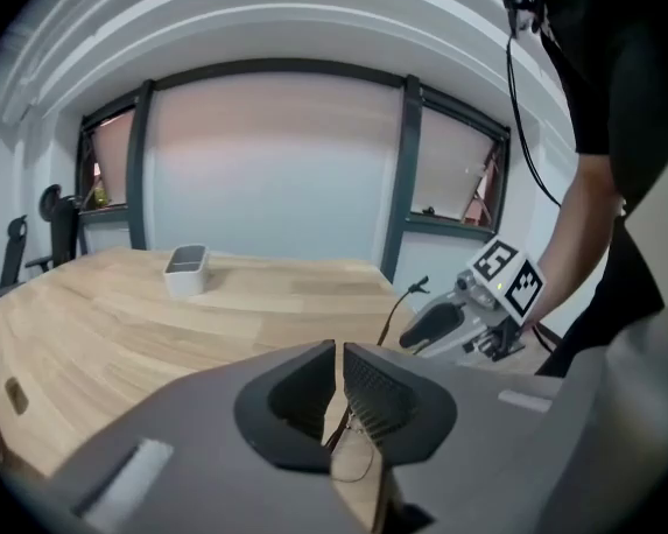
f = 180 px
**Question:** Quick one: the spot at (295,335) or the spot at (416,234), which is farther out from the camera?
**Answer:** spot at (416,234)

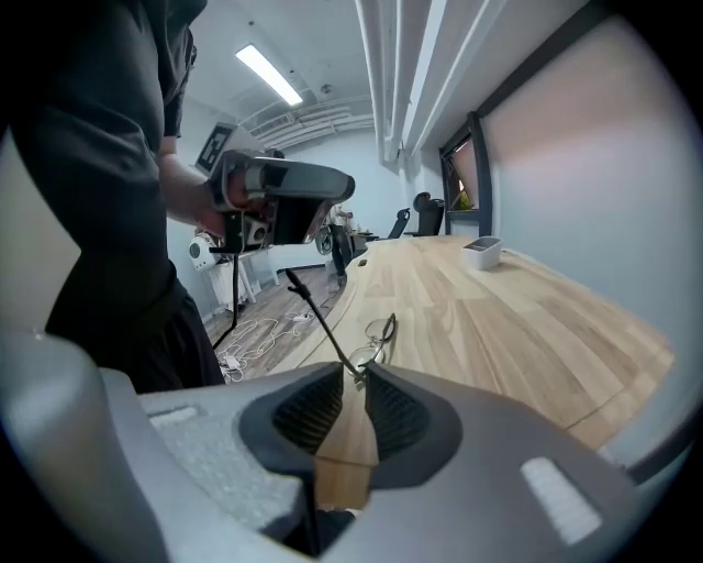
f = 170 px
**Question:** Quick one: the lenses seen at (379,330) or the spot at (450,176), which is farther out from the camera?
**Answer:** spot at (450,176)

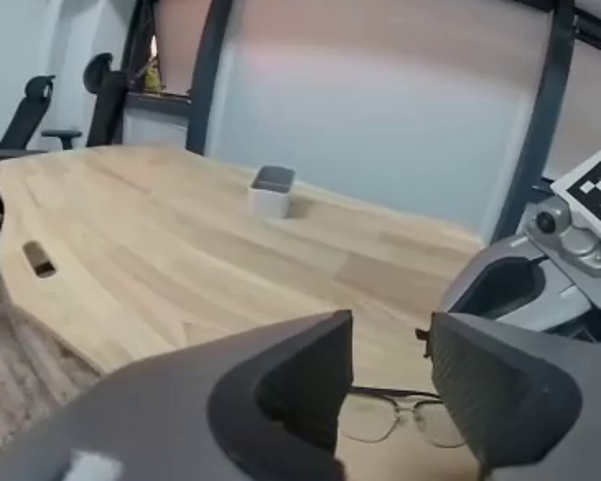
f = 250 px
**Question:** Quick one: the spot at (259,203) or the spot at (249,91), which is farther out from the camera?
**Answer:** spot at (249,91)

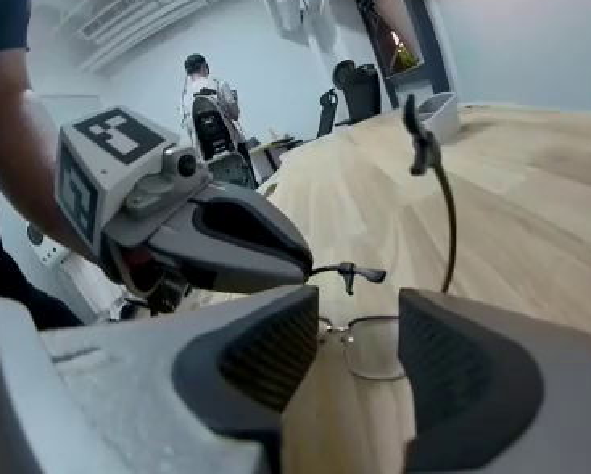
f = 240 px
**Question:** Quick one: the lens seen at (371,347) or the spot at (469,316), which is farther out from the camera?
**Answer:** lens seen at (371,347)

